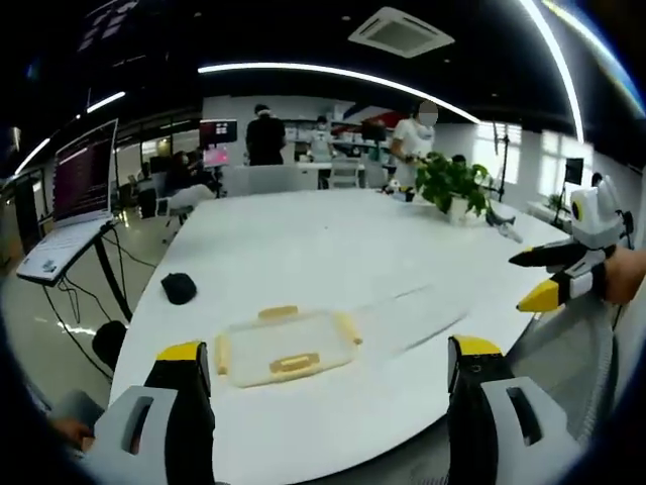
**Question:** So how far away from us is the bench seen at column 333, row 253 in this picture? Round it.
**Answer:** 53 centimeters

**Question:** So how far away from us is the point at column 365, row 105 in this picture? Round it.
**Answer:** 479 centimeters

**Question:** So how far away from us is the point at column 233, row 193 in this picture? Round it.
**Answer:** 111 centimeters

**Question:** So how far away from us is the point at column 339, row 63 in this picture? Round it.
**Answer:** 290 centimeters

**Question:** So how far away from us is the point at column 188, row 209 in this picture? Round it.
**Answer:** 215 centimeters

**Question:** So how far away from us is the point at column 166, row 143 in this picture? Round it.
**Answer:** 362 centimeters

